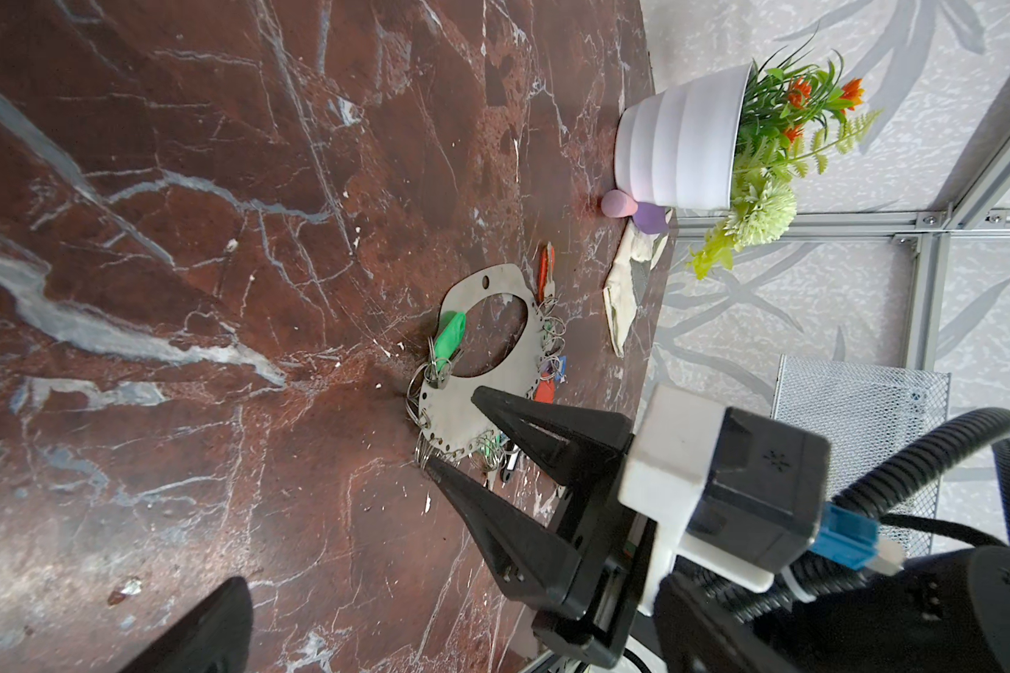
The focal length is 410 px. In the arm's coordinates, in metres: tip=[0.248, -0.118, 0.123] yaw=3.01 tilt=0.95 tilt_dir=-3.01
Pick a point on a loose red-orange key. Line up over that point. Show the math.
Loose red-orange key: at (546, 273)
Where the gripper would land: (210, 457)
Offset right in the image ≈ 0.285 m
Offset up in the image ≈ 0.054 m
Image right, in the arm's axes = (cos(yaw), sin(yaw)) = (cos(3.01), sin(3.01)) = (-0.991, 0.131)
Image up, in the arm's axes = (-sin(yaw), cos(yaw)) = (-0.131, -0.991)
Move = offset right * image right + offset up * image up = 0.285 * (-0.991, 0.131) + 0.054 * (-0.131, -0.991) = (-0.290, -0.016) m
Goal = tip + move = (0.248, -0.118) + (-0.290, -0.016) = (-0.042, -0.134) m
Distance to move = sqrt((-0.290)^2 + (-0.016)^2) = 0.290 m
Lined up before moving (within 0.02 m)? 0.290 >= 0.02, so no
